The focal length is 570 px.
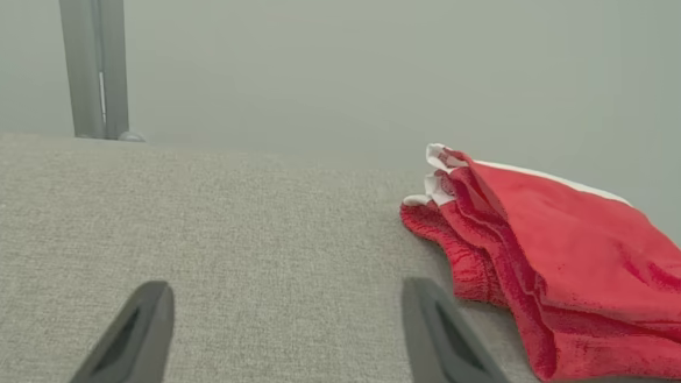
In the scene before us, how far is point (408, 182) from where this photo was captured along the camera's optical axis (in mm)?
435

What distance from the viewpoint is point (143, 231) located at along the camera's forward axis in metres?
0.309

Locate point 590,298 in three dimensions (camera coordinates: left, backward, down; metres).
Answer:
(-0.110, -0.267, 0.048)

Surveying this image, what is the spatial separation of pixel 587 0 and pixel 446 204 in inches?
17.86

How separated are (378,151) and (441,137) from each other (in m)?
0.076

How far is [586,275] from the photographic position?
282 mm

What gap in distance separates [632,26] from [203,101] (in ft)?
1.606

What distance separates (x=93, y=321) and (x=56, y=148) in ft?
0.621

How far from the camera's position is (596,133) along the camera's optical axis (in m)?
0.755

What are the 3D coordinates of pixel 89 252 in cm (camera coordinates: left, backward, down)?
(13.1, -28.3, 3.1)

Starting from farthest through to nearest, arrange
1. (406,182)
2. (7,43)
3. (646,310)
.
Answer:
(7,43) > (406,182) > (646,310)

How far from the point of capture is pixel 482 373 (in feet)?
0.286

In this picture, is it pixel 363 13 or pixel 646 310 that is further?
pixel 363 13

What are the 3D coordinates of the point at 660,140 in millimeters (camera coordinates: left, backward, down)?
(-396, -777, -61)

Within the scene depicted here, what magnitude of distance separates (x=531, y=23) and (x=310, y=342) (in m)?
0.536

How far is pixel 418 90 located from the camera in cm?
69.0

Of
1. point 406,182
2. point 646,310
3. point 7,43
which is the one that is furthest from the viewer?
point 7,43

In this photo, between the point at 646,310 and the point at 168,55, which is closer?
the point at 646,310

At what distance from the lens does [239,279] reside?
287 mm

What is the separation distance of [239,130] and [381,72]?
0.176m

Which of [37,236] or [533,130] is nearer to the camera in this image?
[37,236]

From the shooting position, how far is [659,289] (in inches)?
11.24

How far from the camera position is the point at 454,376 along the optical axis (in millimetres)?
86
